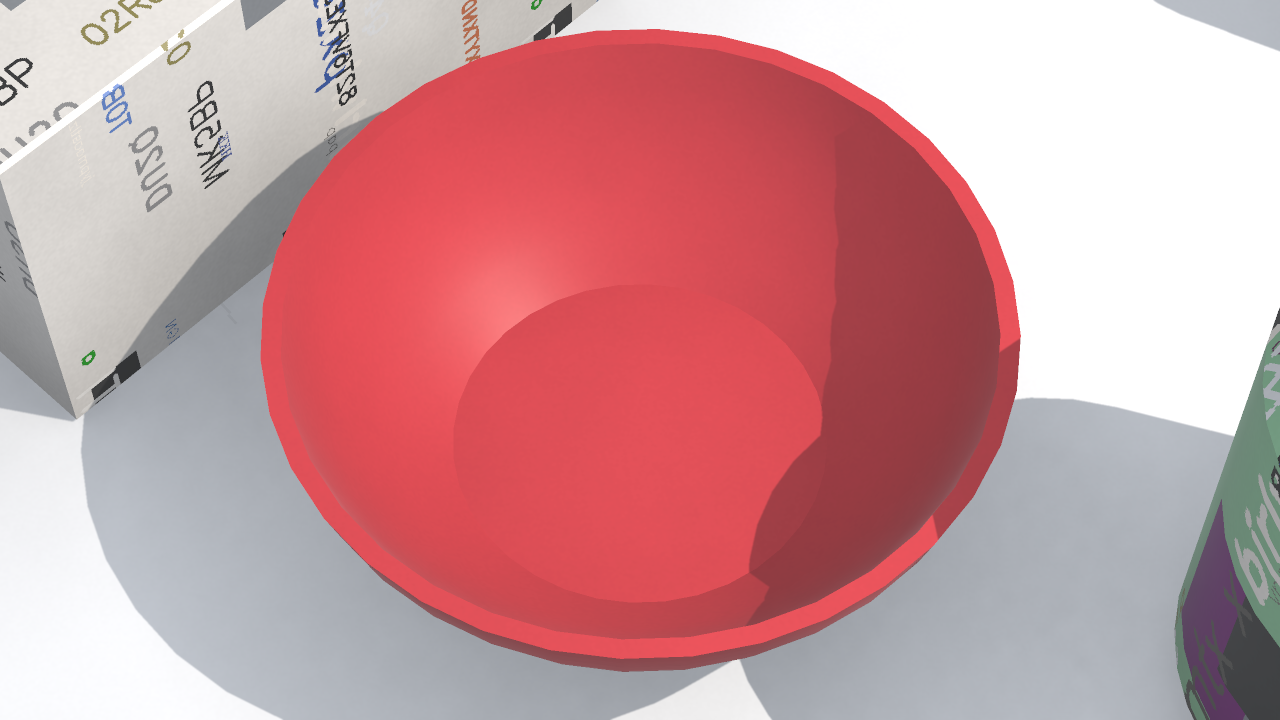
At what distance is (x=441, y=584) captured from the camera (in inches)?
15.74

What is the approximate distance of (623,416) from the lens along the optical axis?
0.434 metres

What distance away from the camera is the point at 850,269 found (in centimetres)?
43.7

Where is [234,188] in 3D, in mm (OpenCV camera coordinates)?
(-64, -27, 432)

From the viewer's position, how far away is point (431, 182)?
0.434m

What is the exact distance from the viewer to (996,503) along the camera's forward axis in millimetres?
430

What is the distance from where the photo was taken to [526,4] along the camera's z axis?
467 mm

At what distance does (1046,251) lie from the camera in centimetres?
45.7

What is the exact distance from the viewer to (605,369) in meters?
0.439

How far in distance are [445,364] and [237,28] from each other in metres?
0.065

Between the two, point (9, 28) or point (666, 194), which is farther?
point (666, 194)

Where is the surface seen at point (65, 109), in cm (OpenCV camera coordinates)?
(-8.2, -3.6, 38.9)

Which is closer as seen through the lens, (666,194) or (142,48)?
(142,48)

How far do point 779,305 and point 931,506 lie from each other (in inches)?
2.26

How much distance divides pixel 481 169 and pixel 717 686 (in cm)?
9.2

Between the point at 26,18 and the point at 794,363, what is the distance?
132 millimetres

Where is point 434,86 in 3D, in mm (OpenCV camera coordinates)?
(-32, -43, 428)

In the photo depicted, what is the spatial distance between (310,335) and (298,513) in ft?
0.104

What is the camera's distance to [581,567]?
0.419 metres

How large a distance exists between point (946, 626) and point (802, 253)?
2.60 inches
